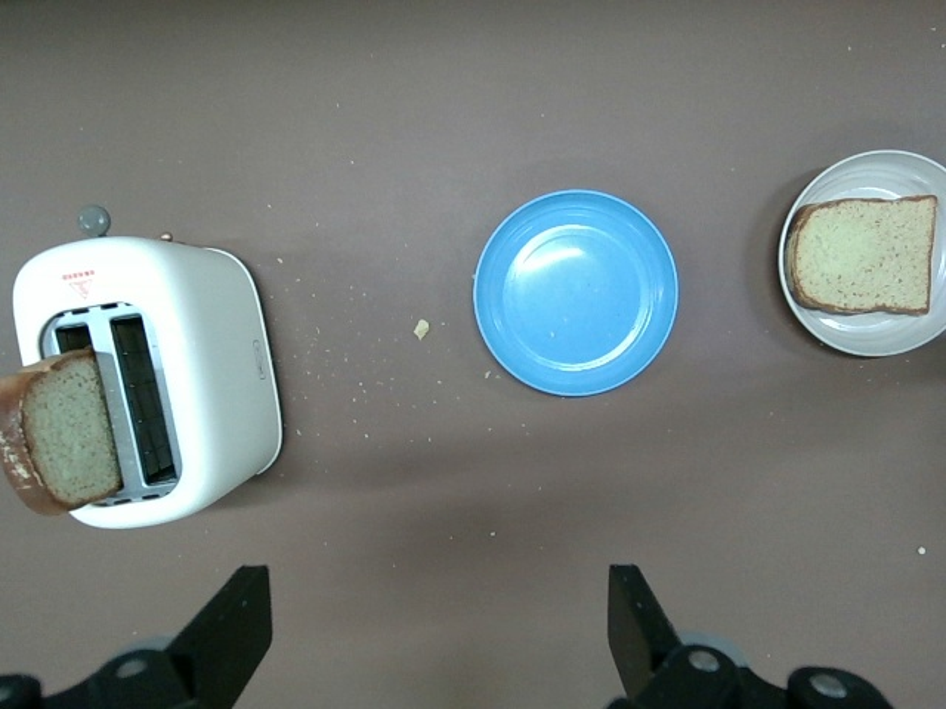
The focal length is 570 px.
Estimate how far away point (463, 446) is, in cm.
59.3
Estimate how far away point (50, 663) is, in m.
0.612
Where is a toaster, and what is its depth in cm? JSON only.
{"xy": [191, 370], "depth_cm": 42.8}
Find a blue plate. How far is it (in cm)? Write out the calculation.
Position in the image: (578, 293)
Endpoints: (473, 293), (679, 293)
Size in pixels = 679 - 473 = 206 px
Actual size ≈ 20.0 cm
Distance = focal length × actual size / size in pixels = 570 × 20.0 / 206 = 55.3 cm
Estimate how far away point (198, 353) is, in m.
0.435
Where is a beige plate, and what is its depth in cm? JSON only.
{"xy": [872, 338], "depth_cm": 57.2}
